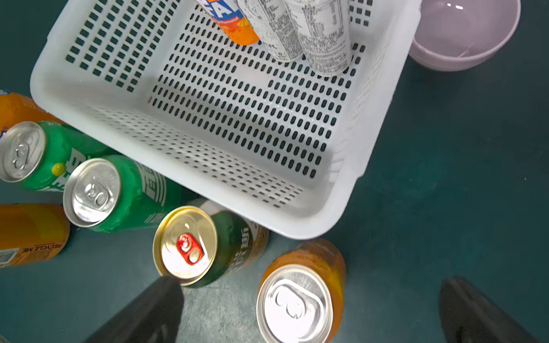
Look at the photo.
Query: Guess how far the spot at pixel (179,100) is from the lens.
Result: 38.1 centimetres.
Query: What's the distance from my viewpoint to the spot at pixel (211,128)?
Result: 36.6 centimetres.
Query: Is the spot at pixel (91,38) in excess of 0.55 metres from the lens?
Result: No.
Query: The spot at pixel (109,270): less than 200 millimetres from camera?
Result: No.
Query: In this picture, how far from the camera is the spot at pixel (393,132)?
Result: 30.5 centimetres.
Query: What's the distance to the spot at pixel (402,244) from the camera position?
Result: 28.9 centimetres.
